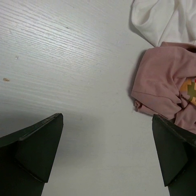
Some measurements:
the pink t-shirt at (x=168, y=77) left-right relation to gripper = right
sensor-to-pink t-shirt at (x=168, y=77) distance (cm) = 28.6
